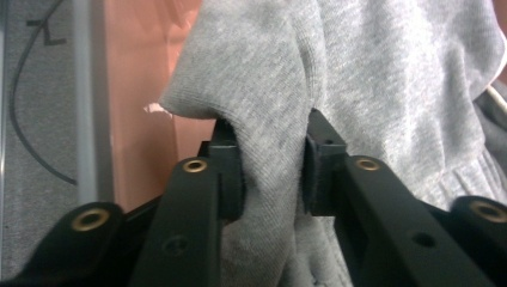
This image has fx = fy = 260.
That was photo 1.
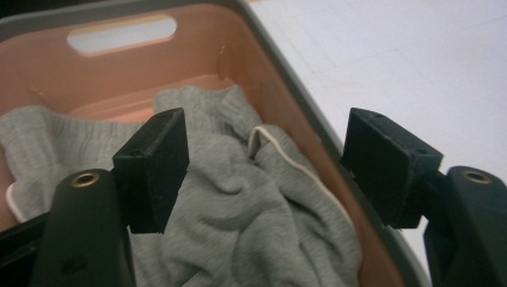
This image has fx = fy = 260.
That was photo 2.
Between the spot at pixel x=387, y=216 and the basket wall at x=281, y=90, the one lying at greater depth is the basket wall at x=281, y=90.
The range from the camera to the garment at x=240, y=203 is 15 centimetres.
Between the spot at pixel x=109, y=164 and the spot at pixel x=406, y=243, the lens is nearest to the spot at pixel x=406, y=243.
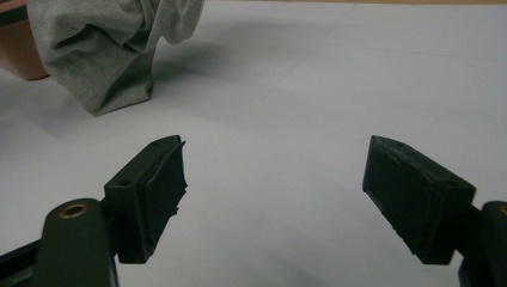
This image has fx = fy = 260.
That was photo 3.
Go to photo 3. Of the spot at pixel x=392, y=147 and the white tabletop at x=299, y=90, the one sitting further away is the white tabletop at x=299, y=90.
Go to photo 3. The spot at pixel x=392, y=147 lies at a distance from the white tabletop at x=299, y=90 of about 17 centimetres.
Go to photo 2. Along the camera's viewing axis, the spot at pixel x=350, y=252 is 14 centimetres out.
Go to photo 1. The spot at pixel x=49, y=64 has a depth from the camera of 82 centimetres.
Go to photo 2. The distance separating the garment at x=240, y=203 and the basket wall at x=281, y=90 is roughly 8 centimetres.
